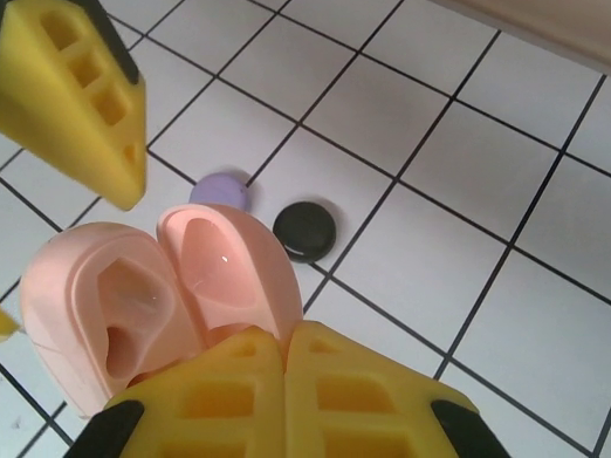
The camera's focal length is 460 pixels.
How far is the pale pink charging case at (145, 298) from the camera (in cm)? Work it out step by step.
Real size ≈ 4.8 cm
Edges: (31, 340), (283, 250)
Apparent size = √((283 − 31)² + (340 − 250)²) = 268 px
Distance from the camera = focal length × real size ÷ apparent size = 460 × 4.8 ÷ 268 = 8.2 cm
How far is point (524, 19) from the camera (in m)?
0.450
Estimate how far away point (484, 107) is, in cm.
41.0
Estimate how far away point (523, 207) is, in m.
0.365
